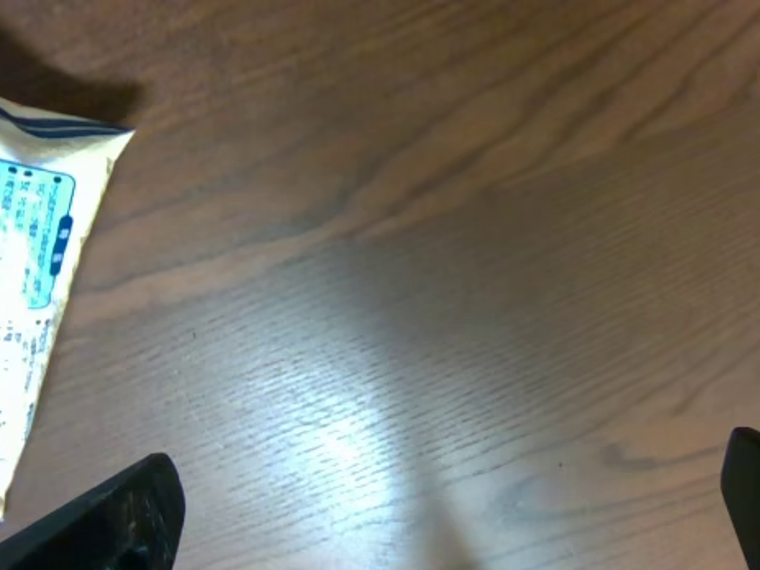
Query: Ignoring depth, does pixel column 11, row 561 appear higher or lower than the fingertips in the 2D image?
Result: Lower.
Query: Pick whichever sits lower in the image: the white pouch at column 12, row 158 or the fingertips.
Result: The fingertips.
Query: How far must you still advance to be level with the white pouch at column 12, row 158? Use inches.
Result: Approx. 4.9 in.
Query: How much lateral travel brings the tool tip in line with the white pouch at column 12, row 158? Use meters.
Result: Left 0.158 m.
